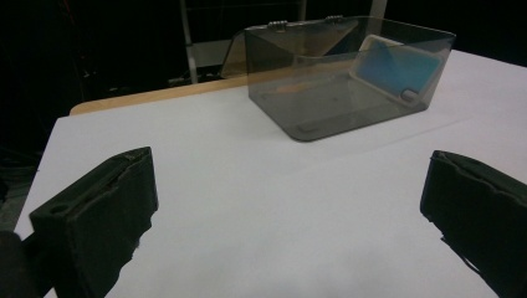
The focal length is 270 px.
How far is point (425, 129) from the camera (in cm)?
33.7
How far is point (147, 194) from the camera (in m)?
0.08
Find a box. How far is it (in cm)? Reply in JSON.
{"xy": [344, 71], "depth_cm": 28.1}
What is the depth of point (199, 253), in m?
0.20
